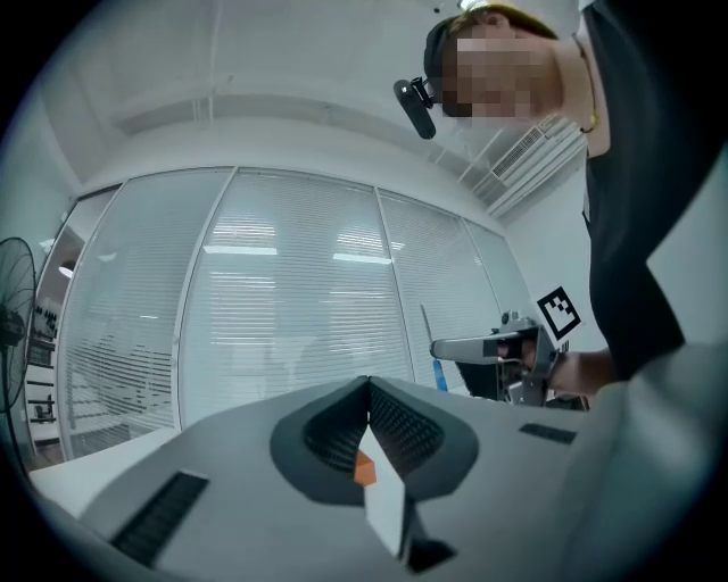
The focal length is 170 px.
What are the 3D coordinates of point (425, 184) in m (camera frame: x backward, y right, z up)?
(-1.557, 0.619, 1.089)

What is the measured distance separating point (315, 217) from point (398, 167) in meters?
1.167

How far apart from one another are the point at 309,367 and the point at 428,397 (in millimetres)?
682

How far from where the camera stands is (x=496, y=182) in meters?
1.917

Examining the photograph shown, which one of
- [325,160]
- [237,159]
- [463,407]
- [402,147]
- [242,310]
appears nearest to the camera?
[463,407]

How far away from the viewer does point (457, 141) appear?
1.532 meters

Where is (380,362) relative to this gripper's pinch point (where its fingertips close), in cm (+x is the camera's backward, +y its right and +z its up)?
(-64.3, 5.9, -27.9)

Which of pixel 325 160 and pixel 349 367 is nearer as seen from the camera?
pixel 349 367

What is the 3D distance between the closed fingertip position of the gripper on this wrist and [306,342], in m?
0.650

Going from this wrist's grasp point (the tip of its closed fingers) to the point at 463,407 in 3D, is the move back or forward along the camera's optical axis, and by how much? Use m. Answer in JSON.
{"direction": "back", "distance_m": 0.044}

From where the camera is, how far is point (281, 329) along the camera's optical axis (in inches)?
26.25

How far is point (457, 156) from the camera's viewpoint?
1705mm

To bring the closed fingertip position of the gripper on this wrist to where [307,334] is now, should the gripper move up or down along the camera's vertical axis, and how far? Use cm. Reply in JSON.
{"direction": "down", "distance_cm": 13.8}

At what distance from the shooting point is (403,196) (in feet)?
4.231

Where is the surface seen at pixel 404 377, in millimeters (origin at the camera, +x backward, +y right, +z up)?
(-757, 183, -422)

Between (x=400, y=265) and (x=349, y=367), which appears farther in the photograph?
(x=400, y=265)

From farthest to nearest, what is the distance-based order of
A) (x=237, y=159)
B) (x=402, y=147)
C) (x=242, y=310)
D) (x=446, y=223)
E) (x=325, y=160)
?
1. (x=402, y=147)
2. (x=446, y=223)
3. (x=325, y=160)
4. (x=237, y=159)
5. (x=242, y=310)

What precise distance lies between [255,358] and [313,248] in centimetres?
58.4

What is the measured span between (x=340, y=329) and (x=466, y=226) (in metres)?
1.613

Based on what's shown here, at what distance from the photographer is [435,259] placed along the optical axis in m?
1.143

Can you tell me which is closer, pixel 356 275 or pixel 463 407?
pixel 463 407

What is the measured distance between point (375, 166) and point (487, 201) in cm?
192.2

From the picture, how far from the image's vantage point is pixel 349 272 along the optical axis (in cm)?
87.5

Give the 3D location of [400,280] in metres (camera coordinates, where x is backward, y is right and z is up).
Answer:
(-0.959, 0.198, 0.055)

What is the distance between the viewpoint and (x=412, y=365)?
30.92 inches

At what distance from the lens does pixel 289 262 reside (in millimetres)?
785

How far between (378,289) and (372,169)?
1.121m
